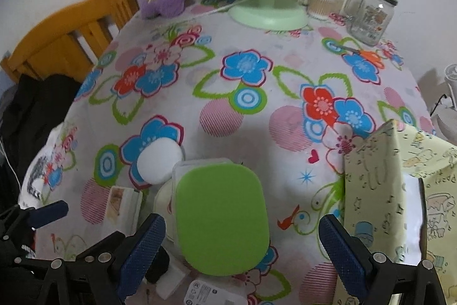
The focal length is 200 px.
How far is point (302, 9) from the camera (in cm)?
32.2
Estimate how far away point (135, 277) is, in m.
0.069
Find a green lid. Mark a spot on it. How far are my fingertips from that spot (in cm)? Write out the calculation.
Where the fingertips would meet: at (243, 215), depth ~ 12.9 cm
Green lid: at (221, 214), depth ~ 14.9 cm
Forward = object depth - fingertip depth = 14.9 - 12.9 = 2.0 cm
Right of the fingertips ~ -1.7 cm
Down from the fingertips ~ 0.5 cm
Straight-line distance = sqrt(forward**2 + right**2 + down**2) = sqrt(2.0**2 + (-1.7)**2 + 0.5**2) = 2.7 cm
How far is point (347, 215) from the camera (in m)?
0.178
